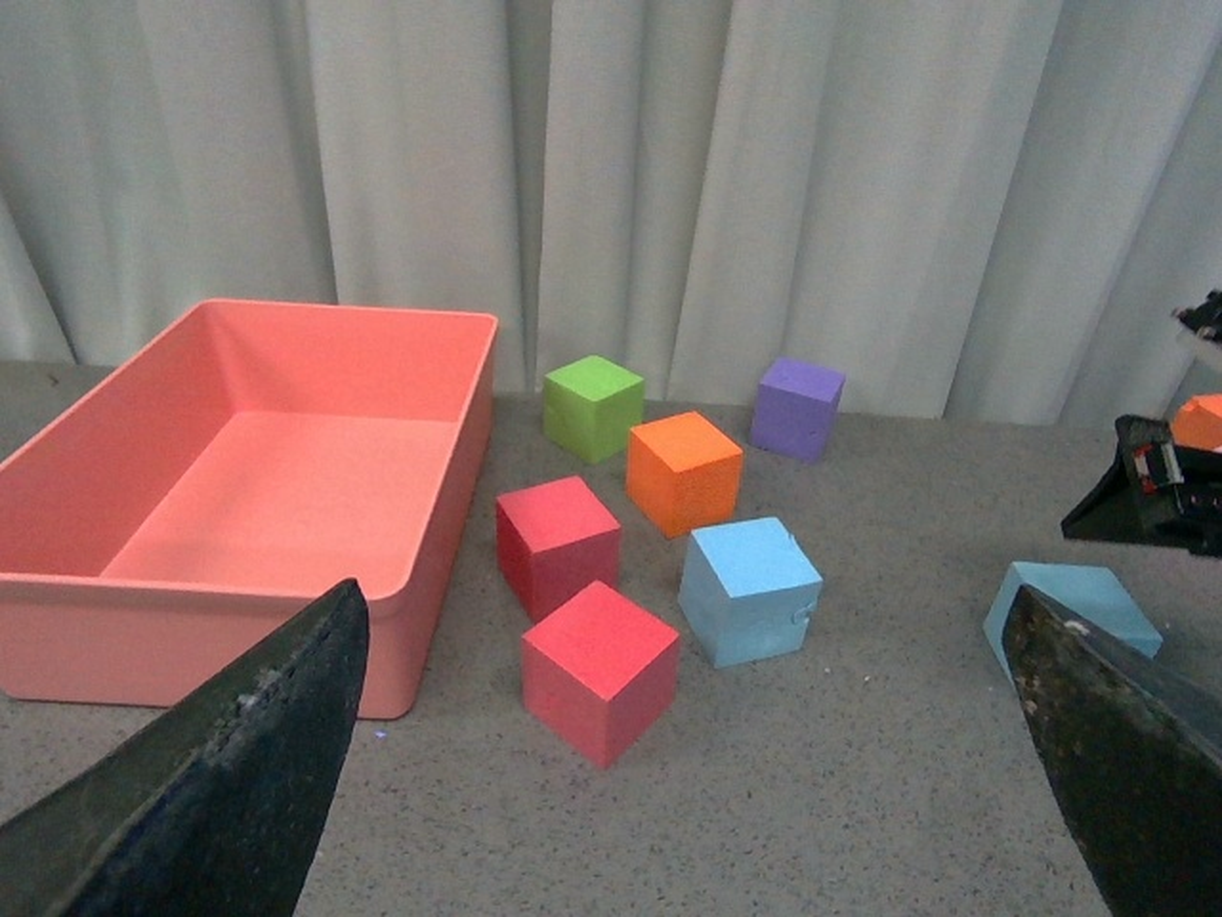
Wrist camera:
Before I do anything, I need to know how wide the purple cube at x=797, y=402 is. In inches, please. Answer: Best guess: 2.5 inches.
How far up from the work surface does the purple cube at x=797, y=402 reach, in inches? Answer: It stands 2.6 inches high.
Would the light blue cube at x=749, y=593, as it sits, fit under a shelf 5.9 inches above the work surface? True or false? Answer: true
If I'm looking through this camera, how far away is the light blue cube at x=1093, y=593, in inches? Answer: I'd estimate 16.7 inches.
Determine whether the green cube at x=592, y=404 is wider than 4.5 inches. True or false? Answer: false
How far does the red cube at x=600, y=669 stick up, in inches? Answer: It stands 2.3 inches high.
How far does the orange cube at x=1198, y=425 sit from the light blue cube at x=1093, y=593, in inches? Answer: Best guess: 13.9 inches.
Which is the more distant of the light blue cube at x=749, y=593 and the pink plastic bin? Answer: Looks like the pink plastic bin.
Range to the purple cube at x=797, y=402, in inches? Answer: 24.9 inches from the camera.
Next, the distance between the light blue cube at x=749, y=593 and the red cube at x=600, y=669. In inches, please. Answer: About 3.9 inches, straight-line.
